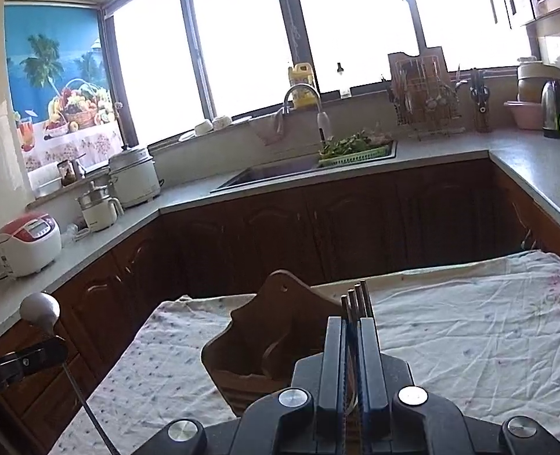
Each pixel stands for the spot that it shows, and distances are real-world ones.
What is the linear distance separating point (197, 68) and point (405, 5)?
4.216 feet

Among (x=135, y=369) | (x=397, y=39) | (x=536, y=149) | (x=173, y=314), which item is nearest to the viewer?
(x=135, y=369)

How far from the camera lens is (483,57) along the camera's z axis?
4.972ft

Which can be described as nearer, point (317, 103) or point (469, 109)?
point (469, 109)

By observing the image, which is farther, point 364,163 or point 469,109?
point 469,109

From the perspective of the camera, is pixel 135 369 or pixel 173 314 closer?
pixel 135 369

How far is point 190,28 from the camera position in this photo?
1.977m

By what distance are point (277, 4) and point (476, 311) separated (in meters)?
1.982

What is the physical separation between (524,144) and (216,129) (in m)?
1.591

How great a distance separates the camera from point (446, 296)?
1.615 feet

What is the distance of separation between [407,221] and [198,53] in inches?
65.21

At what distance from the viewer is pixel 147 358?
22.44 inches

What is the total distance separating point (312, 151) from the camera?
5.960 feet

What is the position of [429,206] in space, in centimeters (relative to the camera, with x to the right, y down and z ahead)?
(53.7, -7.7, 121.7)

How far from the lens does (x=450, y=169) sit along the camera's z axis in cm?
113.8

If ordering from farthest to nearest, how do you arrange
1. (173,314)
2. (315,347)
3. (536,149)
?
(536,149) > (173,314) > (315,347)

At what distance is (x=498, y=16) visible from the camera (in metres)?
1.227

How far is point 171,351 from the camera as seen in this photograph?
22.46 inches

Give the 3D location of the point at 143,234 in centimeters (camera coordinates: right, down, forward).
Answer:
(-60.7, 2.7, 150.5)

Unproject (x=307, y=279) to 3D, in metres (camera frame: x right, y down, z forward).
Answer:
(0.116, 0.219, 1.502)

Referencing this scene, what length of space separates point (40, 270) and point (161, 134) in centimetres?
137.4

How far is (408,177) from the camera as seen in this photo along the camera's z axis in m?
1.205

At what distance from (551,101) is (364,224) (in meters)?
0.877
